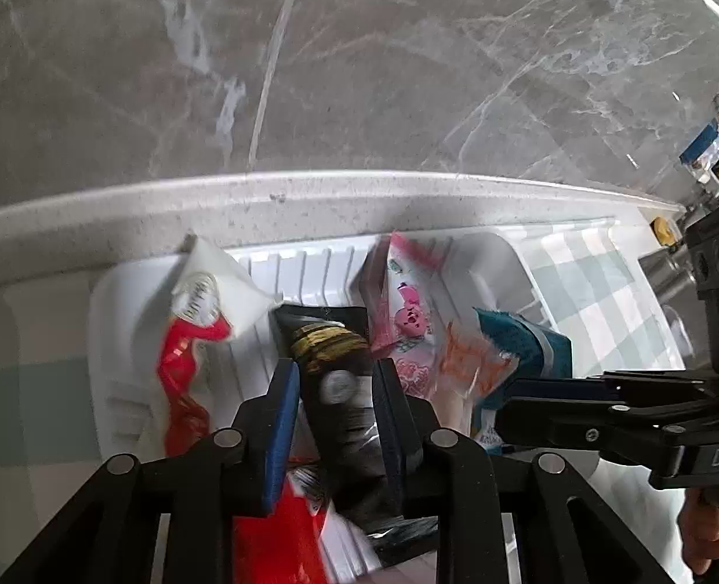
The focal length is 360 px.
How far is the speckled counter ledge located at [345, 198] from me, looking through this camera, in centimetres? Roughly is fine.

Maybe 21cm.

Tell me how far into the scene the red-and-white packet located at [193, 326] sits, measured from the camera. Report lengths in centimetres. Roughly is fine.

I'd say 15cm.

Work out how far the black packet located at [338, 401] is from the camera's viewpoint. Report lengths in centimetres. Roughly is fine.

Estimated at 17cm.

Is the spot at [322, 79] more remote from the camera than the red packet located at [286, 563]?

Yes.

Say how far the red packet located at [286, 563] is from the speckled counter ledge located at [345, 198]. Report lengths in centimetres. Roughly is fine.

Approximately 20cm.

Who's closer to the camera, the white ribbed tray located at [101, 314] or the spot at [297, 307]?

Pretty sure it's the white ribbed tray located at [101, 314].

